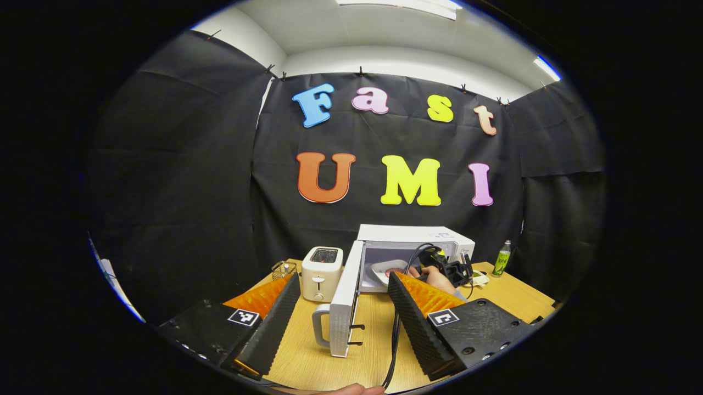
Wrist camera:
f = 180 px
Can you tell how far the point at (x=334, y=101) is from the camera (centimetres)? 90.6 cm
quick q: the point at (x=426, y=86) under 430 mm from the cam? No
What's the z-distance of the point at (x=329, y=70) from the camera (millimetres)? 916 mm
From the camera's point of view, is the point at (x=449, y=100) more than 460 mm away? Yes
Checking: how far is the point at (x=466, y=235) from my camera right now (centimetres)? 83.9 cm
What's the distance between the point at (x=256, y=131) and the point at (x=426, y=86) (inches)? 45.6 in
